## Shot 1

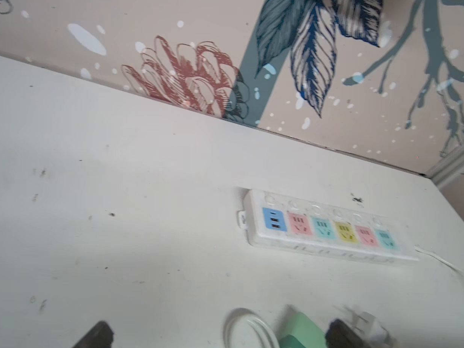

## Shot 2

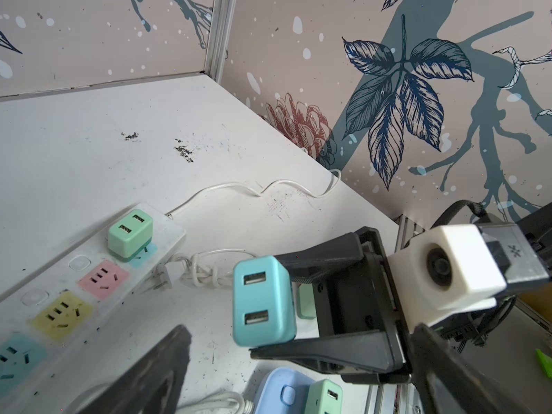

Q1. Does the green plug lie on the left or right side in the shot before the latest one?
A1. Right.

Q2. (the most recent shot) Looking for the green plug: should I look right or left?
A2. Left.

